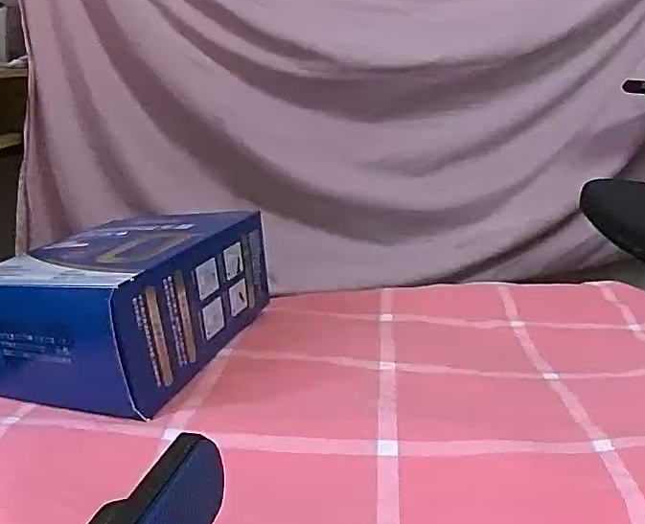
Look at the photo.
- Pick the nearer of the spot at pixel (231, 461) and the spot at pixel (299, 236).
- the spot at pixel (231, 461)
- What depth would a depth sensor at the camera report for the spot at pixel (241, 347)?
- 15.2 inches
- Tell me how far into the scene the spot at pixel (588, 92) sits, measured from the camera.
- 44.6 inches
